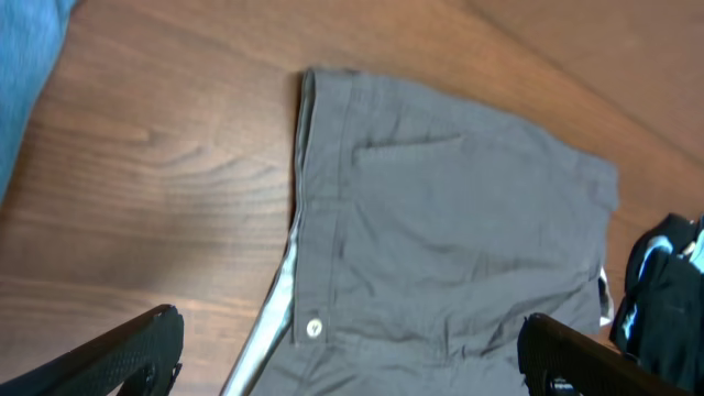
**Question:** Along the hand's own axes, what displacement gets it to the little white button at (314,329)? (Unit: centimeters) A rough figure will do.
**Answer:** left: 4 centimeters, down: 18 centimeters, forward: 17 centimeters

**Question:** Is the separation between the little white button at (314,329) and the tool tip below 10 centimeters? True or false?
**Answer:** false

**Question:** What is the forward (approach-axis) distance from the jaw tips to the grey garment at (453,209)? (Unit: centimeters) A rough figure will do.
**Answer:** roughly 29 centimeters

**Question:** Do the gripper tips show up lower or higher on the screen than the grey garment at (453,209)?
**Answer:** lower

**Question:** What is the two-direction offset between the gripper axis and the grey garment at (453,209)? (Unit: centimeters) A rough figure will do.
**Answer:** right: 11 centimeters, down: 12 centimeters

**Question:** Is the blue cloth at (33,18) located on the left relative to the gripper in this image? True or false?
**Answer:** true

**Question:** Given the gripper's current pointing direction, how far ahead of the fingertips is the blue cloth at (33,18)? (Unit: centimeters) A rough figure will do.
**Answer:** roughly 17 centimeters

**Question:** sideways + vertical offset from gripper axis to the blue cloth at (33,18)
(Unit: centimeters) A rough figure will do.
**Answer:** left: 19 centimeters, up: 8 centimeters

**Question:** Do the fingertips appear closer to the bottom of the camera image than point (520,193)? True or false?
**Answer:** true

